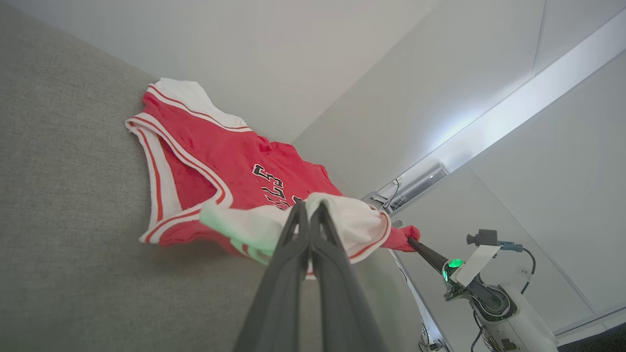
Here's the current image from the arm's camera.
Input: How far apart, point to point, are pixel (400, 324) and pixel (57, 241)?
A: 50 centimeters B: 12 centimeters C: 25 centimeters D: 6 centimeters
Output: A
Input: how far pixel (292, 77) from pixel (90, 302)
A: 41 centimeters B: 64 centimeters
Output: B
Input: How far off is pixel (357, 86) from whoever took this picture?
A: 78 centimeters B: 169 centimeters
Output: A
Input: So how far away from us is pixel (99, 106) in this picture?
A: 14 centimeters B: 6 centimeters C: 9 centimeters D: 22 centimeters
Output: D
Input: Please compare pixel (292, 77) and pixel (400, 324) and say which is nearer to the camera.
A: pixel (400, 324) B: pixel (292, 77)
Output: A
